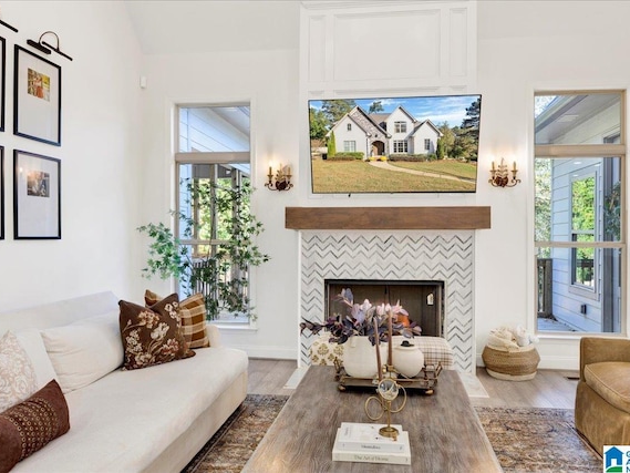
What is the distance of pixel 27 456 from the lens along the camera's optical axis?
66.6 inches

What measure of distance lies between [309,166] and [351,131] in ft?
1.73

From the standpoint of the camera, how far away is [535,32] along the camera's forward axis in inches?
169

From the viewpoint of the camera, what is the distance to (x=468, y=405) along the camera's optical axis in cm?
213

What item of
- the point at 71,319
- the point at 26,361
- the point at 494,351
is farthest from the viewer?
the point at 494,351

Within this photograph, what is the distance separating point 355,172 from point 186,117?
2.08m

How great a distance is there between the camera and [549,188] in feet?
14.7

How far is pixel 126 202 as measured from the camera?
4.55 meters

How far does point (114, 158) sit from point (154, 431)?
3.06 m

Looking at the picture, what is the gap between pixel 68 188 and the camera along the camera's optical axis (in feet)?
12.0

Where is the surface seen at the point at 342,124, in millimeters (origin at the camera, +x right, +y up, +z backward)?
(254, 1023, -4146)

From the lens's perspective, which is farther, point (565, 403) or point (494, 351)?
point (494, 351)

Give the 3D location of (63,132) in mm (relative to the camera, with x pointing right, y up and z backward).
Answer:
(-1979, 820, -3595)

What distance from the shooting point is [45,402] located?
1.88m

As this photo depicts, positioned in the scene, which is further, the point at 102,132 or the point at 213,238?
the point at 213,238

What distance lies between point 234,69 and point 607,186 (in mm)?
3925

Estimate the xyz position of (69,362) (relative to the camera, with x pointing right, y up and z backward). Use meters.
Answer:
(-1.31, -0.67, -2.43)

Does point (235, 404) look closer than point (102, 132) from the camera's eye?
Yes

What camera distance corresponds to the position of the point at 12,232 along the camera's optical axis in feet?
10.1

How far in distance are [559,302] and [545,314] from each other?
7.1 inches

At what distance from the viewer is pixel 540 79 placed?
4.35 metres

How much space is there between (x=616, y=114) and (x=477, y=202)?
5.25 ft

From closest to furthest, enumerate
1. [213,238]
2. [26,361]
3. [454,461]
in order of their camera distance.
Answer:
[454,461]
[26,361]
[213,238]
